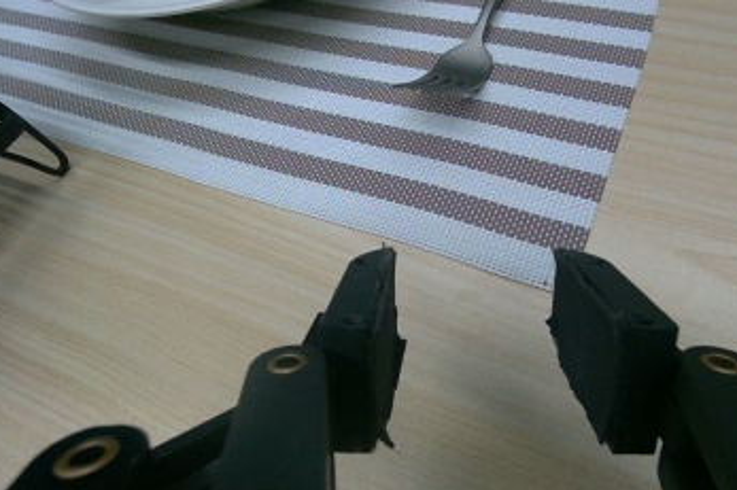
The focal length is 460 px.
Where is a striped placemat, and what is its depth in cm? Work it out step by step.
Position in the image: (238, 98)
Opposite edges: (75, 143), (616, 143)
Span in the image = 616 − 75 = 541 px
True span ≈ 23.3 cm
Distance from the camera = focal length × true span ÷ span in the image = 460 × 23.3 ÷ 541 = 19.8 cm
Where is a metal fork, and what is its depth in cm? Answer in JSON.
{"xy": [461, 68], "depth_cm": 19.2}
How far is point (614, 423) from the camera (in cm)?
7.3
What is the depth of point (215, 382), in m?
0.14
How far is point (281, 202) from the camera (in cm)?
17.6
